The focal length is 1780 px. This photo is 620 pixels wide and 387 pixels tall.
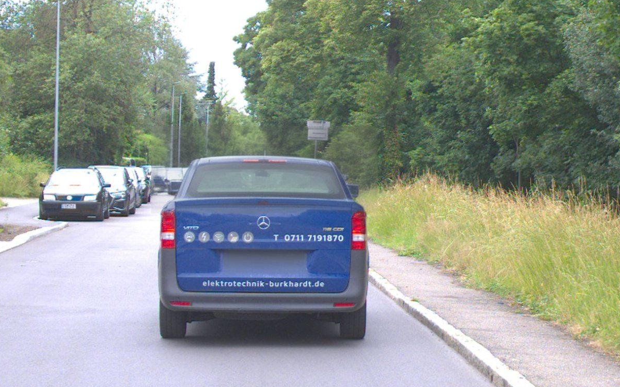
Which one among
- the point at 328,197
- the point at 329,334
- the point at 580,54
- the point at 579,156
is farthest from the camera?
the point at 579,156

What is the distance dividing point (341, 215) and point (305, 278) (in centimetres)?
60

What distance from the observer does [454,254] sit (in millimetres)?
29846

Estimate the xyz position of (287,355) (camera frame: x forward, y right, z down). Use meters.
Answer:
(16.07, -0.20, 1.46)

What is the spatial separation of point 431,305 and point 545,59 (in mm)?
29487

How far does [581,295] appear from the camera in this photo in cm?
1843

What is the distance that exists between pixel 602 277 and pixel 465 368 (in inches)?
140

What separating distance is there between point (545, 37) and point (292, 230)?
3489cm

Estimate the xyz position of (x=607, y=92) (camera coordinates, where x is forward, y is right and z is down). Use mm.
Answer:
(43991, 7400, -2503)

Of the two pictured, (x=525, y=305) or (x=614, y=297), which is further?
(x=525, y=305)

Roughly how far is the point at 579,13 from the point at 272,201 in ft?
115

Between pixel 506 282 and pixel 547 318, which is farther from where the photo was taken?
pixel 506 282

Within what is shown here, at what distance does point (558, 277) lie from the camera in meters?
20.1

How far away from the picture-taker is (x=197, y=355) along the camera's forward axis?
15563 millimetres

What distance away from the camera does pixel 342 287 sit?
14.8 m

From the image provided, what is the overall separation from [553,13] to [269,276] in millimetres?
35232

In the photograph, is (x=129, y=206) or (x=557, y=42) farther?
(x=129, y=206)

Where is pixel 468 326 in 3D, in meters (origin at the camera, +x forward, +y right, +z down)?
(18.14, 1.62, 1.36)

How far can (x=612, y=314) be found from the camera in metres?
16.0

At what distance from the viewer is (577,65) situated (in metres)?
50.1

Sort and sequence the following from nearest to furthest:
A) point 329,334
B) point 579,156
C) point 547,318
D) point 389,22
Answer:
point 329,334
point 547,318
point 579,156
point 389,22

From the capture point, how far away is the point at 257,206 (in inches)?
582

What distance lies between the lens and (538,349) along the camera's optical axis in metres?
15.9
